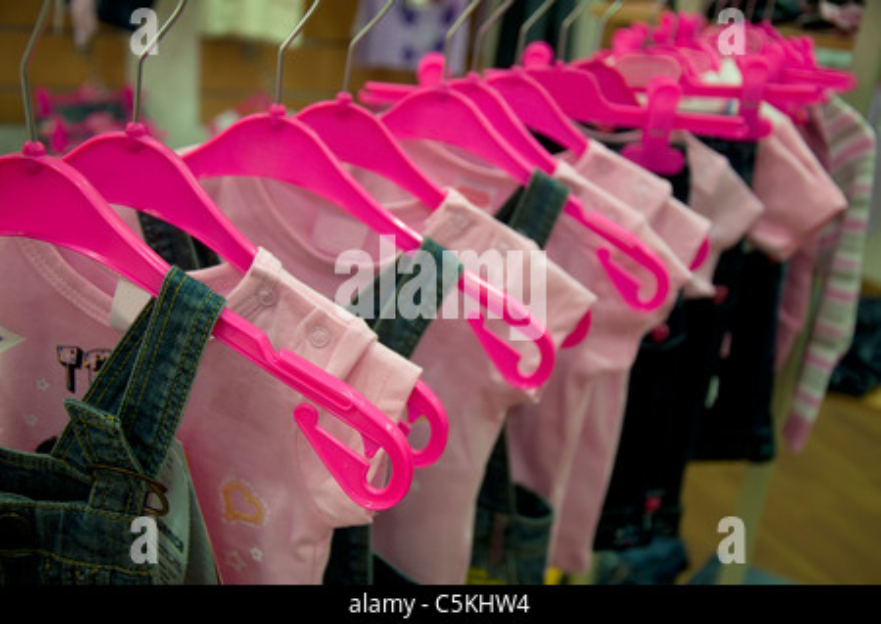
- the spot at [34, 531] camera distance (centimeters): 72.6
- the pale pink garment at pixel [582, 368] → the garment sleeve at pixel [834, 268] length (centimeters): 41.4
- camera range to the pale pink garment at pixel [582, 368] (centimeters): 95.5
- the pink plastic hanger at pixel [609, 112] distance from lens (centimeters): 103.3
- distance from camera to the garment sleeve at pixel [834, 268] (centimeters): 122.5
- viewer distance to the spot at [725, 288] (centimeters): 112.1
